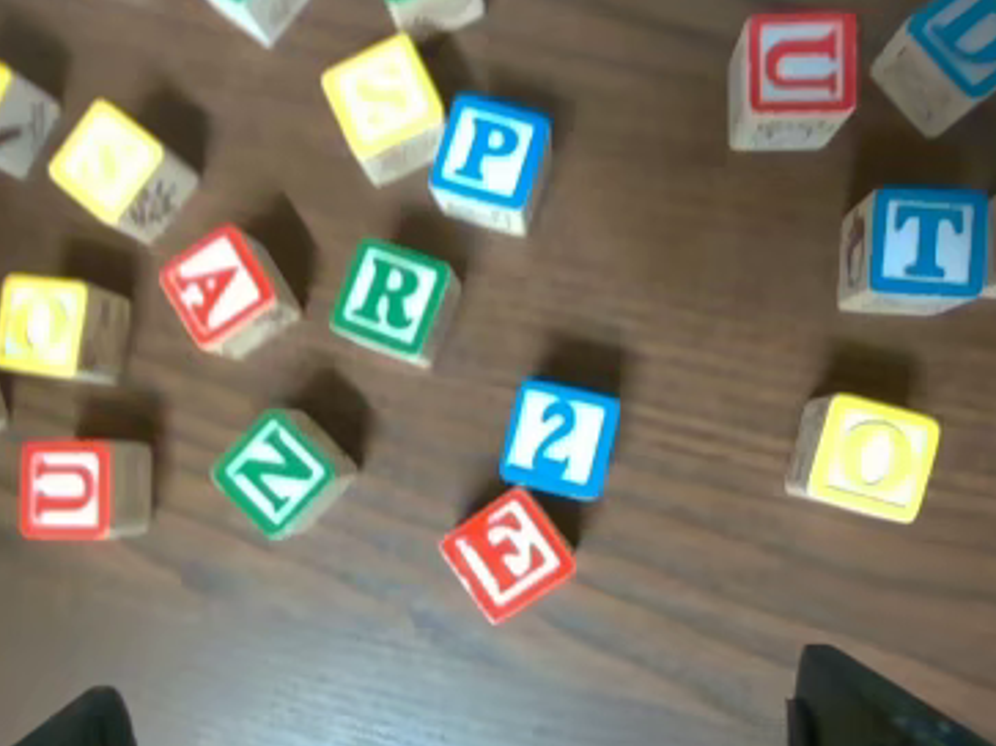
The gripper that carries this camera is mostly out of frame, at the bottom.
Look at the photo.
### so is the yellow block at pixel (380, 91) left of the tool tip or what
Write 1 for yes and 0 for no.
1

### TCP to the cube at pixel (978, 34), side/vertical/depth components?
151mm to the right; 66mm up; 199mm forward

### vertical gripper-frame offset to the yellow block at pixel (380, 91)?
48mm up

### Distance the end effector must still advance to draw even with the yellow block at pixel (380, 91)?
217mm

